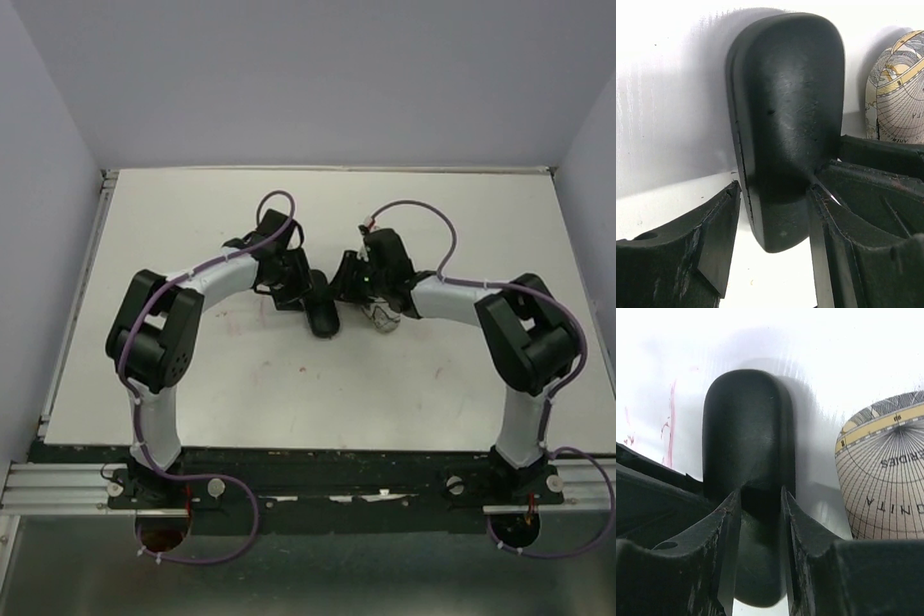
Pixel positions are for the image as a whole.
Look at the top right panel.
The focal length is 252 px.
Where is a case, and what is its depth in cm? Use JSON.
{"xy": [783, 116], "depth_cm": 12.5}
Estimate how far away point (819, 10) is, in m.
0.13
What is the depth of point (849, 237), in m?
0.07
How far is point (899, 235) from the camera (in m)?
0.13
